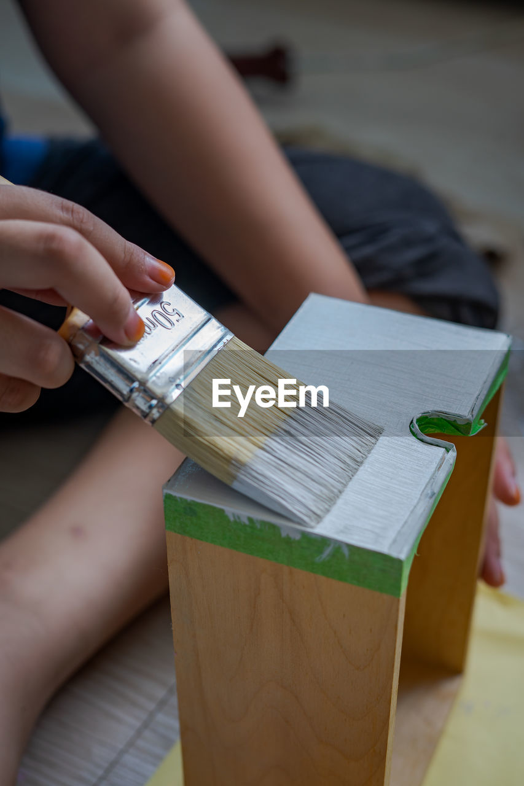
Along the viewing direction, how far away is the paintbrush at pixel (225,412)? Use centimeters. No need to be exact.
43

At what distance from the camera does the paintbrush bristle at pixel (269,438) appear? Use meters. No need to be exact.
0.43

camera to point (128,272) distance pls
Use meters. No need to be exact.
0.42

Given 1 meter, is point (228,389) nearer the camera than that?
yes

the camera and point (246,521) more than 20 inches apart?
no

